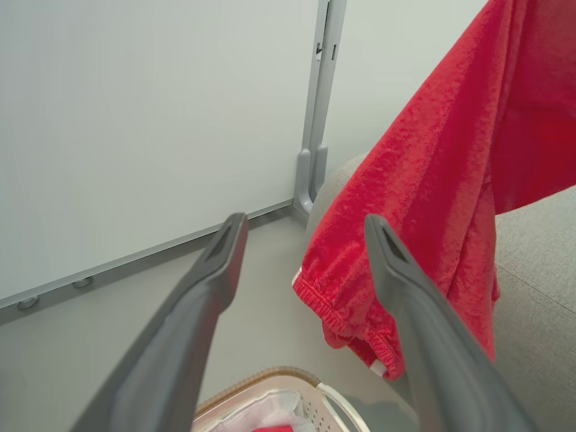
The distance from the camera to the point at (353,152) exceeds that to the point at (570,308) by 25 in.
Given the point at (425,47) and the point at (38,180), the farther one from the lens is the point at (425,47).
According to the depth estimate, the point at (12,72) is 15 in from the camera.
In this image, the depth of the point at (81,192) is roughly 20 in.
